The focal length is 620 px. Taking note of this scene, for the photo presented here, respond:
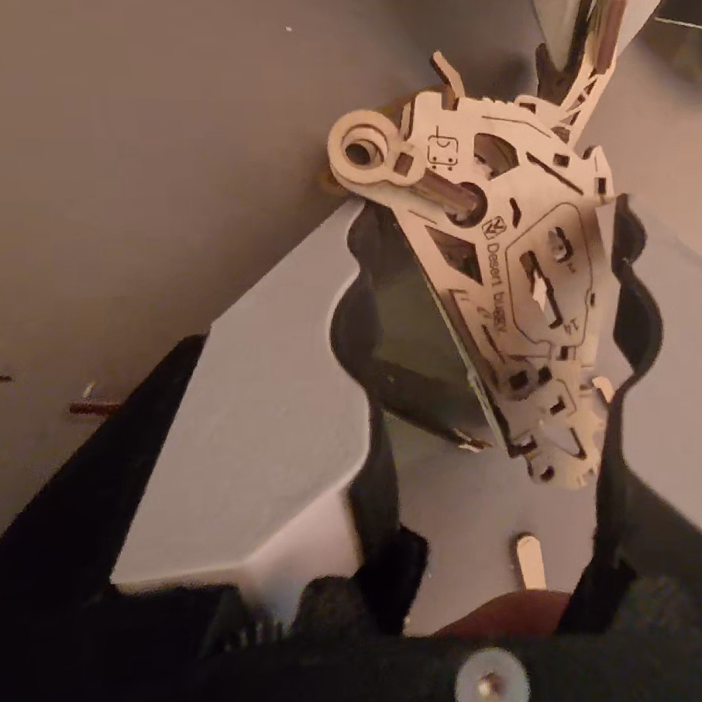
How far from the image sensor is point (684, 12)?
6.09 inches

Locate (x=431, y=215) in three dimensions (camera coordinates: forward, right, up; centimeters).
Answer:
(12.6, 1.7, 2.8)

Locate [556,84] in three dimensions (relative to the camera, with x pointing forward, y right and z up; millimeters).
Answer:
(144, 53, 68)

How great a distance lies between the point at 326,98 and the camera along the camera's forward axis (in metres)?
0.179

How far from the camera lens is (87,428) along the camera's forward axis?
0.619 feet

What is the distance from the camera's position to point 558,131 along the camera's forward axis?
12.8 centimetres

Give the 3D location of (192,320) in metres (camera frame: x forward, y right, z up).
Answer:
(0.185, -0.040, 0.010)

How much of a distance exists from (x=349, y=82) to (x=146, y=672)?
0.512 feet

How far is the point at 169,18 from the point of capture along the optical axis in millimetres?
180

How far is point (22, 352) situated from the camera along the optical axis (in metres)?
0.188

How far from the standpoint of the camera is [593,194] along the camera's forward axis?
12.6 centimetres

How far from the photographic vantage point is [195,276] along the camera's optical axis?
7.26 inches

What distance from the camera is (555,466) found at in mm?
141
